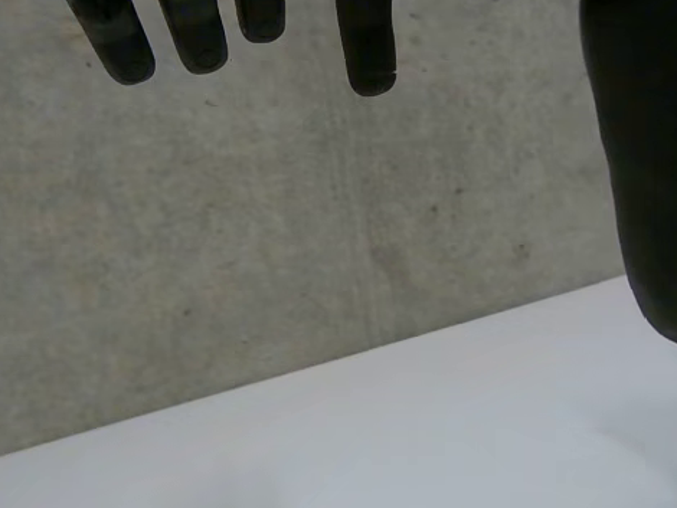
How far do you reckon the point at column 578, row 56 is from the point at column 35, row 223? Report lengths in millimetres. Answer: 669 millimetres
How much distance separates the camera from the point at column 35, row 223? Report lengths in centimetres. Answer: 58.5 centimetres
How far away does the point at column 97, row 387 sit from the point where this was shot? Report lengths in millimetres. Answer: 629 millimetres
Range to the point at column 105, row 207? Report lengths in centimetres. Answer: 59.9 centimetres
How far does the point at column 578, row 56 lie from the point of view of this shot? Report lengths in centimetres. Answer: 70.5 centimetres
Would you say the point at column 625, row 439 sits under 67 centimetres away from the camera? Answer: yep
